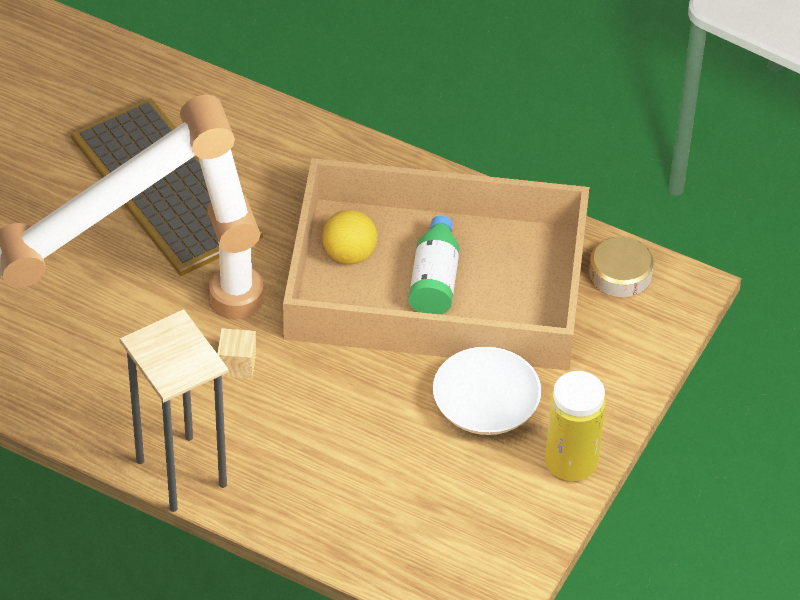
Query: The keyboard seen at (166, 200): less than 6 feet from camera? (Y/N)
Result: N
Query: Please report the distance between the lens and the bowl seen at (487, 390). [feet] Tell me briefly.
Result: 12.1 feet, roughly.
Query: How far into the scene is the jar seen at (575, 426), counting from the camera? [feet] Tell me briefly.
Result: Close to 11.5 feet.
